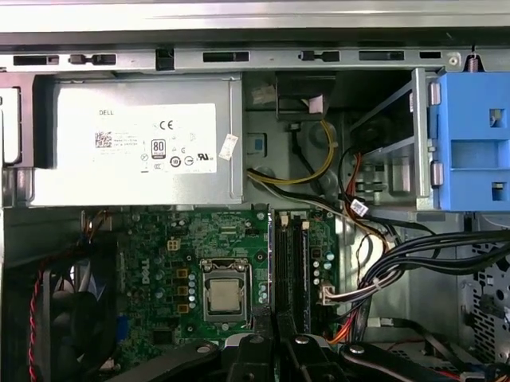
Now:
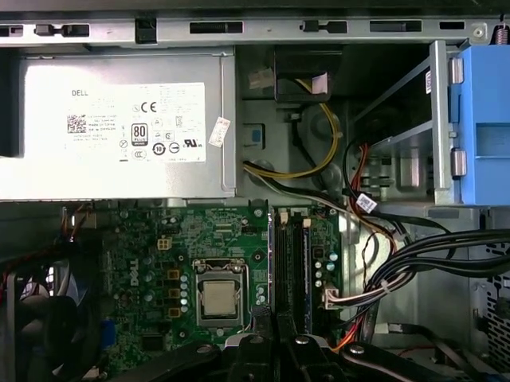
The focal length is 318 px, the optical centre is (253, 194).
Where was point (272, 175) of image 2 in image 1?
[274, 181]
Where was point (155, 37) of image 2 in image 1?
[173, 65]
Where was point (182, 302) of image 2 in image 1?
[190, 298]
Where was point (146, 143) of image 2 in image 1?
[164, 157]
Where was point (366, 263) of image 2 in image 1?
[361, 262]
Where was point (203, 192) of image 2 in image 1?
[214, 200]
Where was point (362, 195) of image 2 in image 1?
[355, 200]
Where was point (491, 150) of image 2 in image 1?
[464, 163]
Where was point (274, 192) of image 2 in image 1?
[275, 197]
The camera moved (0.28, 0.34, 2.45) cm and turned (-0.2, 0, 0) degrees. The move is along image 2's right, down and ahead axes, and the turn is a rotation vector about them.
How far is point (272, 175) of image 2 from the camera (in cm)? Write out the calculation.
Match in image 1: (274, 181)
Lens distortion: small
Corrected for the turn = (274, 181) rotated by (0.2, 0, 0) degrees = (274, 180)
Parallax in y = 180 − 175 = 5 px, too small to triangulate
Depth by eye ≈ 28.8 cm
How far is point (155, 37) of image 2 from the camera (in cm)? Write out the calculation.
Match in image 1: (173, 65)
Lens distortion: small
Corrected for the turn = (173, 65) rotated by (0.2, 0, 0) degrees = (173, 64)
Parallax in y = 64 − 37 = 27 px
Pixels from centre = 64 − 194 = -130 px
Depth = (focal length × move down − pixels from centre × move ahead) / parallax = (318 × 0.34 − (-130) × 2.45) / 27 = (108.12 − (-318.5)) / 27 = 426.62 / 27 = 15.8 cm
